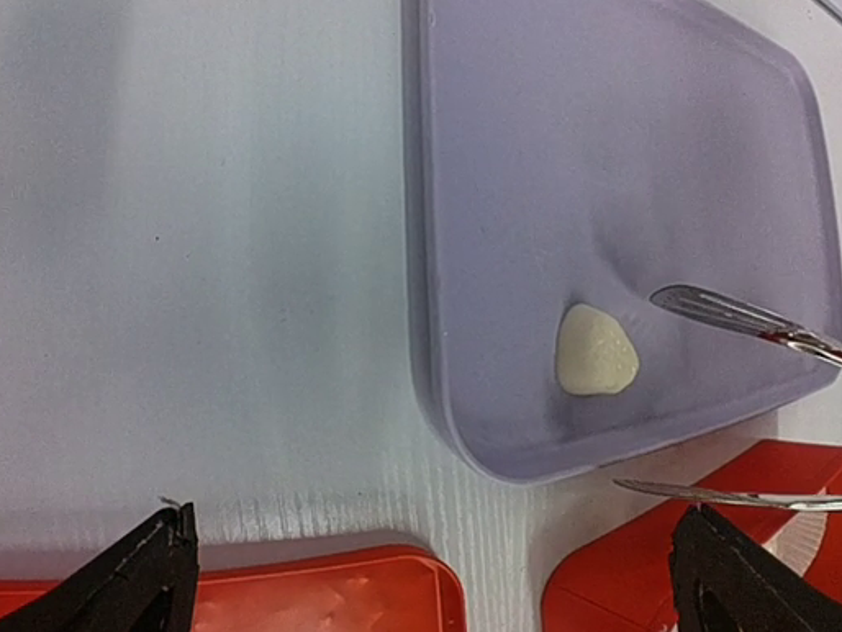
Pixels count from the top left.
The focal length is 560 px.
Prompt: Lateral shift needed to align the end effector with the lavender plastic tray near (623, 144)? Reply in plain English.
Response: About 80 mm right.

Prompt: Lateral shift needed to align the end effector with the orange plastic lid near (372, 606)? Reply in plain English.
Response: About 20 mm left.

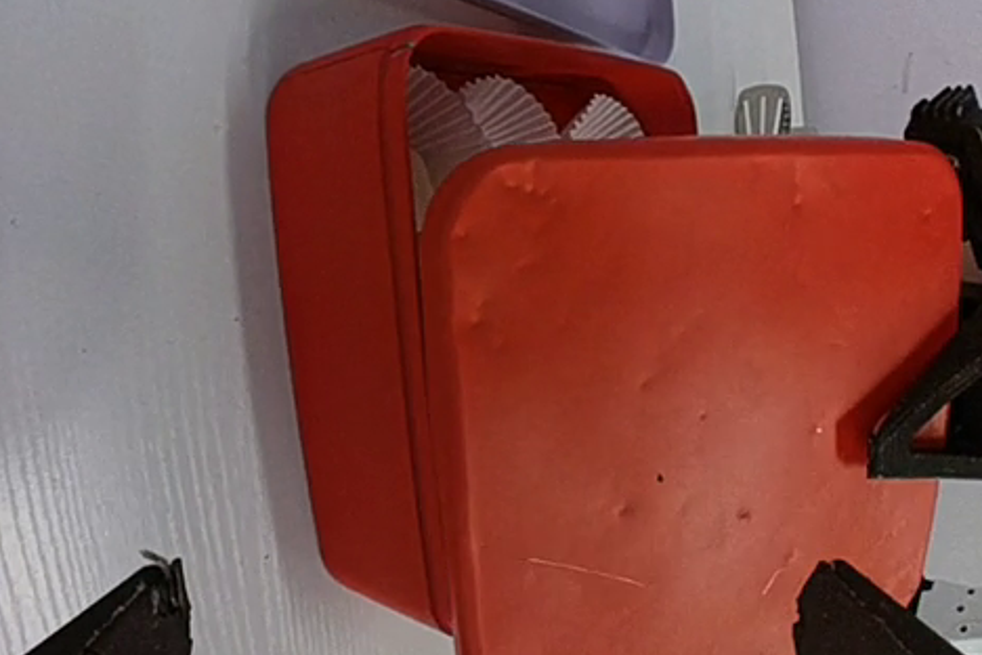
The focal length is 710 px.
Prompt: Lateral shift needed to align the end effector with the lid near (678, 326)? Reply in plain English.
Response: About 47 mm right.

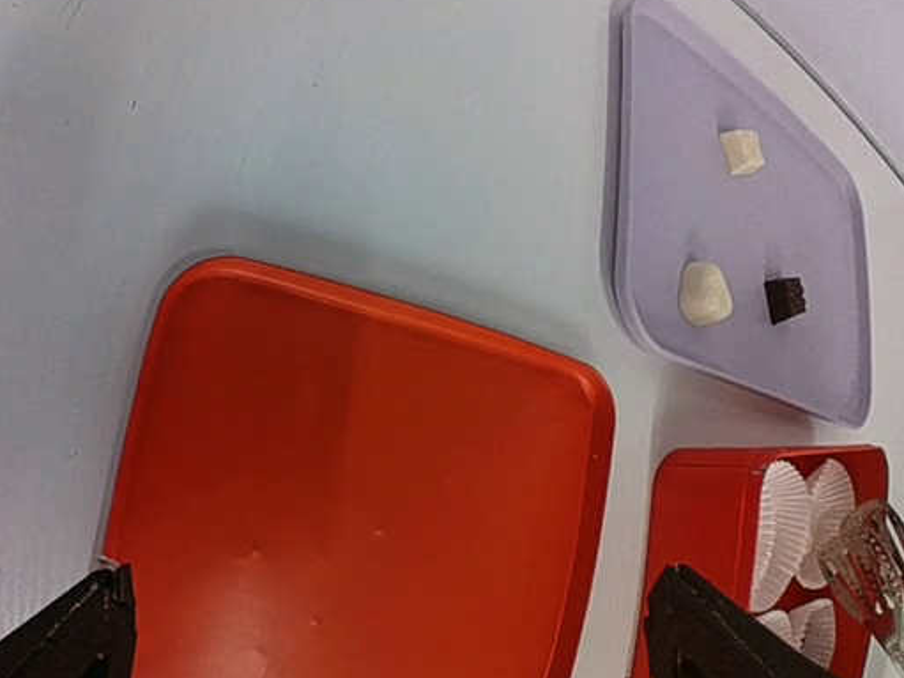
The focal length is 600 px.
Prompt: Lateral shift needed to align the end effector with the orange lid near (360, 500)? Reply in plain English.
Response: About 11 mm left.

